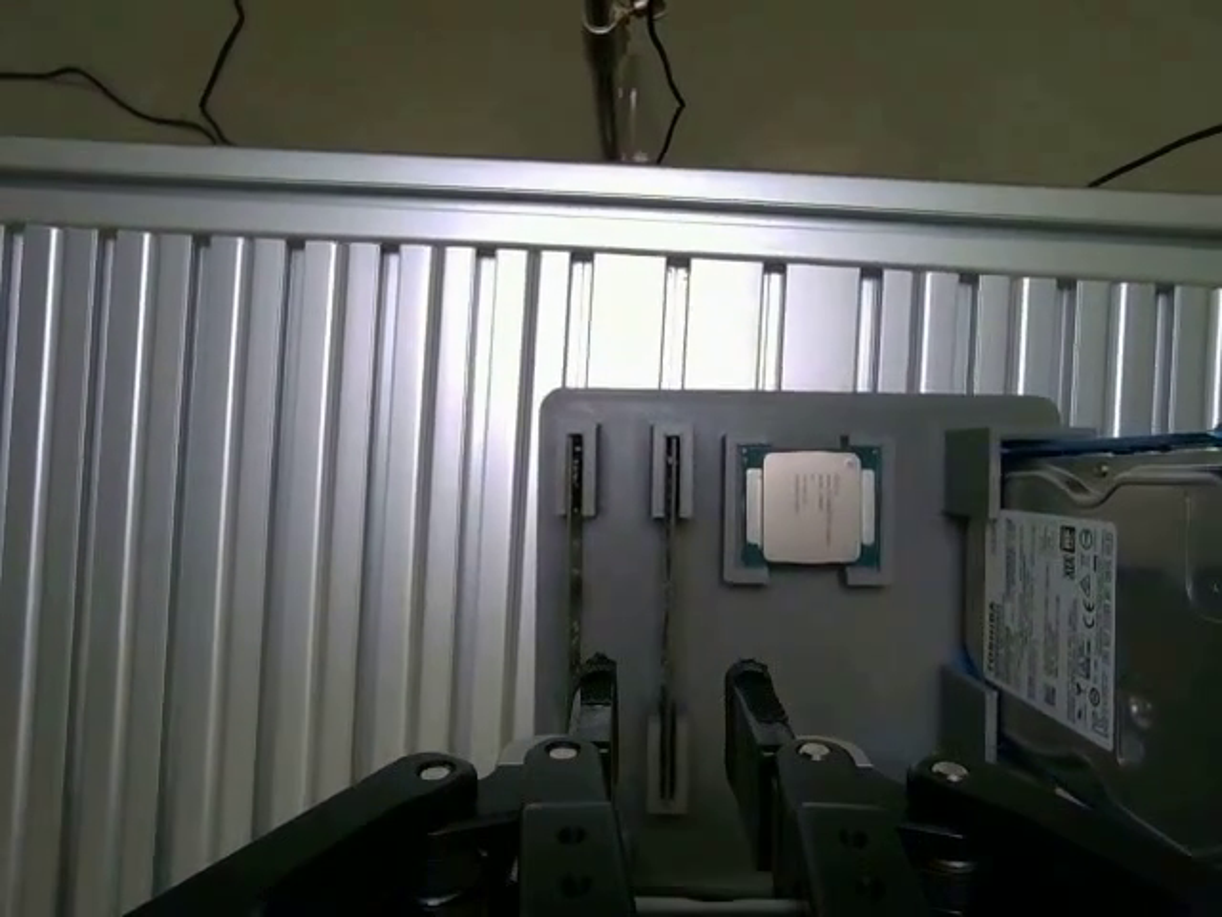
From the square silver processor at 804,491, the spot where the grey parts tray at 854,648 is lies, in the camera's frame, 2.3 centimeters to the right, 6.2 centimeters down and 1.2 centimeters forward.
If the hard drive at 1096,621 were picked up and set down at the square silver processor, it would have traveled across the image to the left.
